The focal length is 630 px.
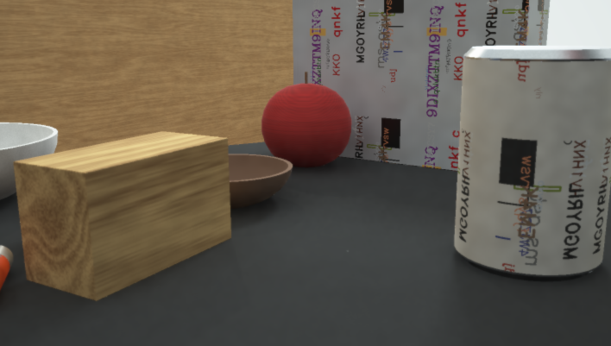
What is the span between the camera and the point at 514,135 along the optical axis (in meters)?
0.290

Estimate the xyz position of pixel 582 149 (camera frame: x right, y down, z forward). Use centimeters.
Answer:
(12.6, -1.1, 28.7)

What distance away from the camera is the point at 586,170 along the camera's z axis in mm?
290

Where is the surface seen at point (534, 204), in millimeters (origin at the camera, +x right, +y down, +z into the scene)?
(106, 14, 293)

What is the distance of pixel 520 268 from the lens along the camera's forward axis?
301 mm

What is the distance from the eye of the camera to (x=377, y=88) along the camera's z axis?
0.564m

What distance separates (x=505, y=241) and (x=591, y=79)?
0.274 feet

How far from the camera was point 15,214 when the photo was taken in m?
0.421

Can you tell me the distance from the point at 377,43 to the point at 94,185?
34.2 cm

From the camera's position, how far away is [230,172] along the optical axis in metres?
0.483

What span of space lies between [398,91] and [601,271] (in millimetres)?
274

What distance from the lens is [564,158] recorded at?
28.6 cm

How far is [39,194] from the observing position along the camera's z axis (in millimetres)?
291

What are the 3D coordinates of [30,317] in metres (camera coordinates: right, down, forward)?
(-0.118, 0.062, 0.269)

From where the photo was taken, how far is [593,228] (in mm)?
300
